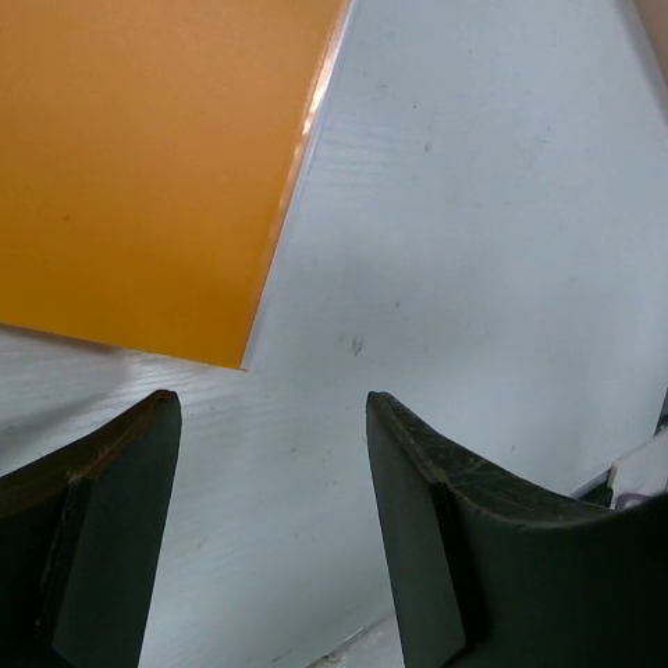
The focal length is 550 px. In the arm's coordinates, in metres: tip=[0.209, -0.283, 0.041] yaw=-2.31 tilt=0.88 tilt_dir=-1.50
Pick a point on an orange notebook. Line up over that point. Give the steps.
Orange notebook: at (71, 167)
Spot straight below the gripper: (207, 368)
Offset right in the image ~ -0.036 m
Offset up in the image ~ 0.062 m
Image right, in the arm's axes = (cos(yaw), sin(yaw)) = (cos(-2.31), sin(-2.31)) = (-0.674, -0.739)
Image up, in the arm's axes = (-sin(yaw), cos(yaw)) = (0.739, -0.674)
Move = offset right * image right + offset up * image up = -0.036 * (-0.674, -0.739) + 0.062 * (0.739, -0.674) = (0.070, -0.015) m
New position = tip + move = (0.209, -0.283) + (0.070, -0.015) = (0.279, -0.298) m
Distance to move = sqrt(0.070**2 + (-0.015)**2) = 0.072 m
Lined up to begin with (within 0.02 m)? 0.072 >= 0.02, so no
